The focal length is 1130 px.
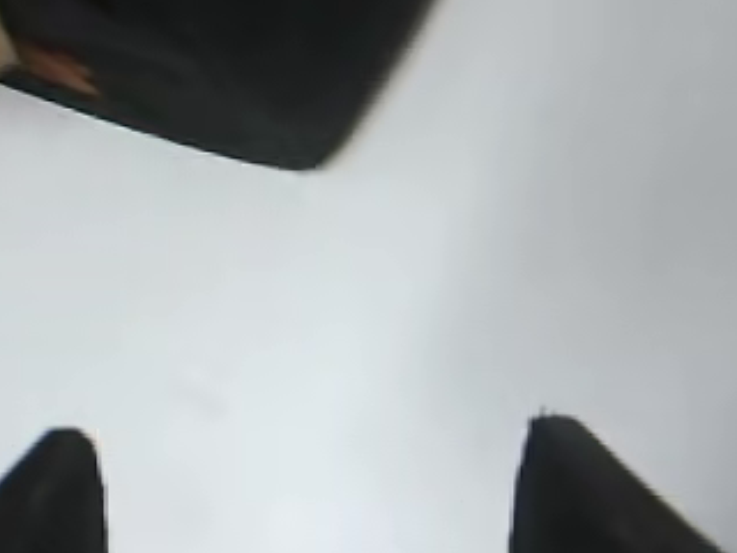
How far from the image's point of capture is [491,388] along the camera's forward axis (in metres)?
0.367

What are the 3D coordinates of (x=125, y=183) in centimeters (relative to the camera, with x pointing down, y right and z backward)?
(-3.2, -8.4, -38.7)

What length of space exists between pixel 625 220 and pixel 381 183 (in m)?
0.079

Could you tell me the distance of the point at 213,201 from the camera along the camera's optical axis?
0.382 metres

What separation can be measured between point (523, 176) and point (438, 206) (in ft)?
0.095

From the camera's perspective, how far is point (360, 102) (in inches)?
14.48

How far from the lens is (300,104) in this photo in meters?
0.352

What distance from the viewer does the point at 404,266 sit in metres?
0.371

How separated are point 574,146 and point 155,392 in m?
0.162

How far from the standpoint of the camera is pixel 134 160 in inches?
15.21

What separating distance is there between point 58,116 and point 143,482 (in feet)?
0.429

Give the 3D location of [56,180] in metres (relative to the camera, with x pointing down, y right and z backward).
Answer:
(-0.033, -0.109, -0.391)

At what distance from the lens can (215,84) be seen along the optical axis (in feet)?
0.977

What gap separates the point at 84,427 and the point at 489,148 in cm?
16.8

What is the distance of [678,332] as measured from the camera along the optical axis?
1.173 ft

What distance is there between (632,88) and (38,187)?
20.3cm

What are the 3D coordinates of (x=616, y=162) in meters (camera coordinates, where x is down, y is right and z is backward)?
(-0.036, 0.078, -0.360)

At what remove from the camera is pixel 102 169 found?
1.274 ft
